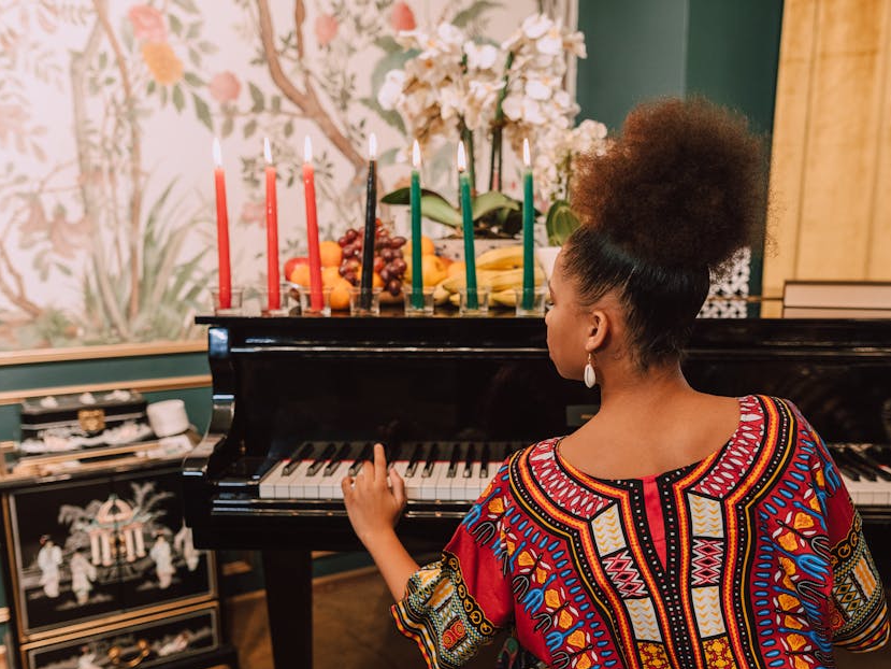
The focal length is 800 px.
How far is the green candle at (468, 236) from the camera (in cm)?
168.7
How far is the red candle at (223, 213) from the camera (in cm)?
165.1
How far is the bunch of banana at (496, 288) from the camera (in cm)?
181.6
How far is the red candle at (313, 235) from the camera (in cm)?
164.7
